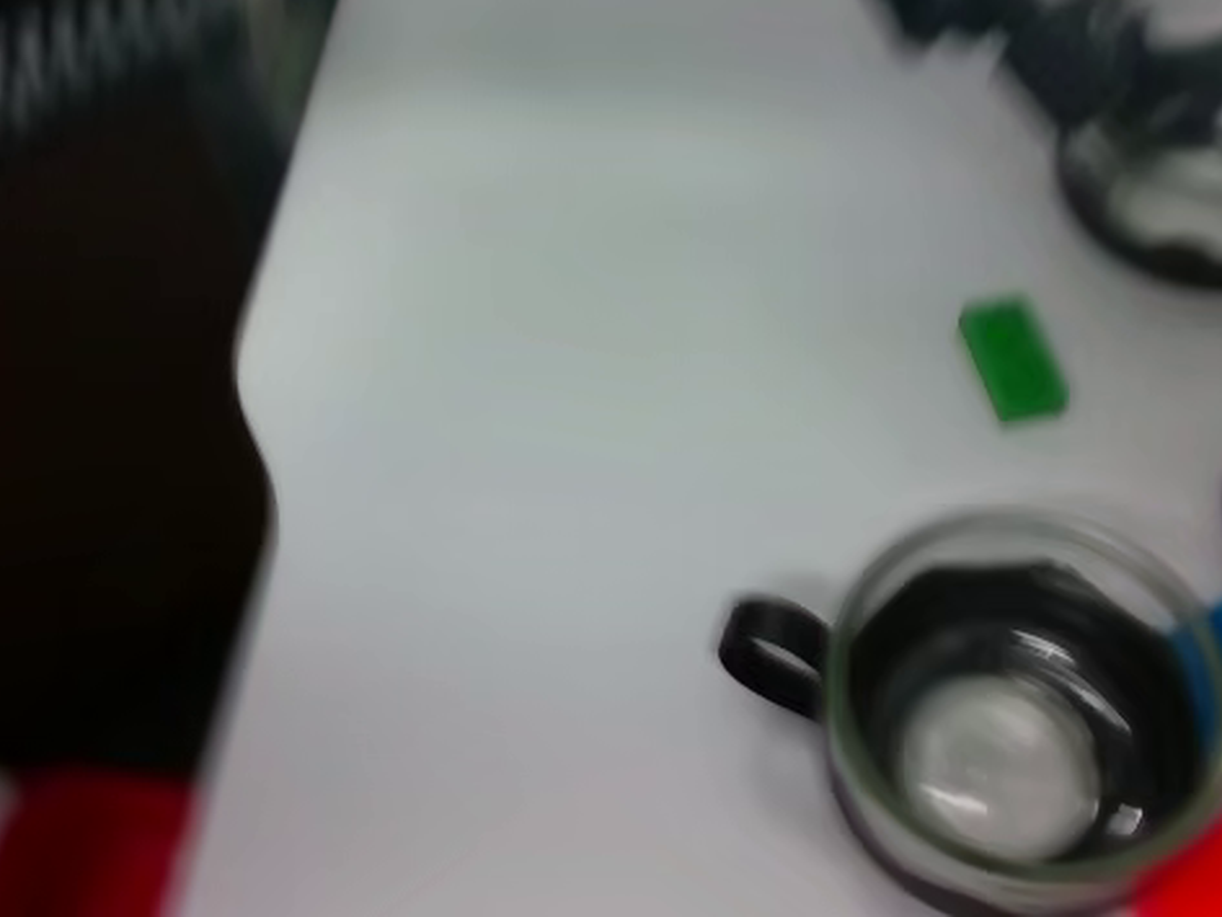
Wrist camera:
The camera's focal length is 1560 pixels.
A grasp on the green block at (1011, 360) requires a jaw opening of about 0.020 m.
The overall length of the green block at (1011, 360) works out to 0.035 m.
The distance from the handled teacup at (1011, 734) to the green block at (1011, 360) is 0.099 m.
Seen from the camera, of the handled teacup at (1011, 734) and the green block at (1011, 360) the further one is the green block.
